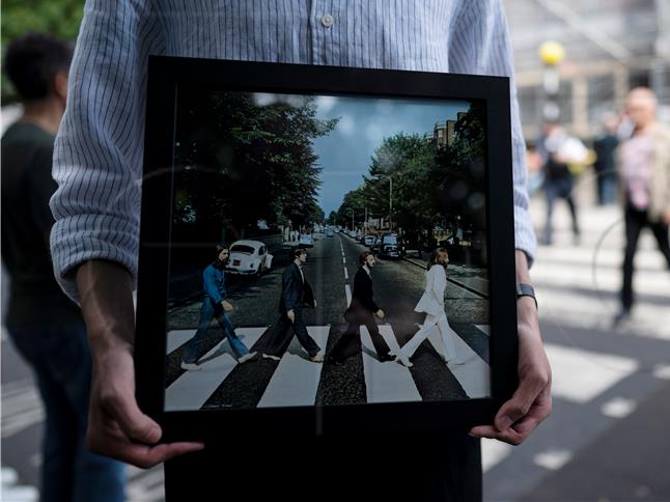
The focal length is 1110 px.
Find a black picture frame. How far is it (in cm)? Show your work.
Location: (163, 227)
Opposite edges: (144, 174), (514, 327)
Size in pixels = √((514 − 144)² + (327 − 174)²) = 400 px
Physical size ≈ 38.7 cm
Depth = focal length × physical size ÷ size in pixels = 1110 × 38.7 ÷ 400 = 107.4 cm
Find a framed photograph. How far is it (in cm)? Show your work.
Location: (323, 250)
Opposite edges: (142, 234), (512, 262)
Size in pixels = √((512 − 142)² + (262 − 234)²) = 371 px
Physical size ≈ 36.3 cm
Depth = focal length × physical size ÷ size in pixels = 1110 × 36.3 ÷ 371 = 108.6 cm
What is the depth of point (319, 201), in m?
1.092
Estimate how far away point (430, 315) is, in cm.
109.6
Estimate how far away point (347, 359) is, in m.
1.076
